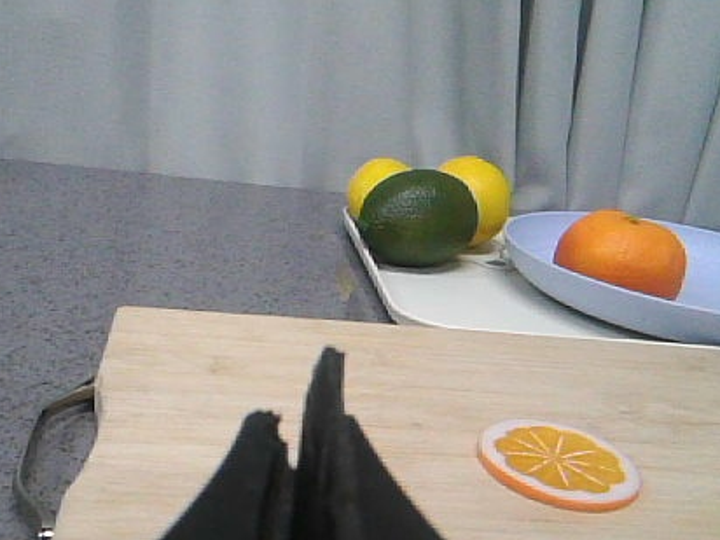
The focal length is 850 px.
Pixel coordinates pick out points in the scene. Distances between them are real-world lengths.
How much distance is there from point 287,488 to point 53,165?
2.282 ft

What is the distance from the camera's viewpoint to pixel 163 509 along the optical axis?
258mm

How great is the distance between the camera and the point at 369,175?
643 millimetres

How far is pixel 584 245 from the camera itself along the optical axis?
0.520 m

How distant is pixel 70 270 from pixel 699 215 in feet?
2.094

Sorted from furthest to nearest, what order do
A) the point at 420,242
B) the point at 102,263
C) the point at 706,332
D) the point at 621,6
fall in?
the point at 621,6
the point at 420,242
the point at 102,263
the point at 706,332

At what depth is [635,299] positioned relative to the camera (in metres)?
0.491

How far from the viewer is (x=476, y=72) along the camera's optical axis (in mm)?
785

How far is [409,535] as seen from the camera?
8.7 centimetres

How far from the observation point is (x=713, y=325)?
1.583 ft

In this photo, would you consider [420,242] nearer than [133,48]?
Yes

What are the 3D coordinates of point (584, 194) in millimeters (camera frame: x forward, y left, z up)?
(853, -218, 73)

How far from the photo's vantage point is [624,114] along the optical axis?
0.837m

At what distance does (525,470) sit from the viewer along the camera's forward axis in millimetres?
307

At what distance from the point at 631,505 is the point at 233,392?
15.2 cm

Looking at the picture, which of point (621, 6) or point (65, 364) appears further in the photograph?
point (621, 6)

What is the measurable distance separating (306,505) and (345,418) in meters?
0.012

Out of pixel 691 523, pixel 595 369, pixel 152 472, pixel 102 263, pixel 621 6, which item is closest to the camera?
pixel 152 472

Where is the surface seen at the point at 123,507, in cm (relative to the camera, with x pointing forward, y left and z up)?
(25.6, 7.2, -7.2)

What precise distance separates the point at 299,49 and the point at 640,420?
49.1cm

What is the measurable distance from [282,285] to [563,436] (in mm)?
228

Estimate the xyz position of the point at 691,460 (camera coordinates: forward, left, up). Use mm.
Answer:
(346, -129, -75)

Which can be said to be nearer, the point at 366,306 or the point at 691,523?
the point at 691,523
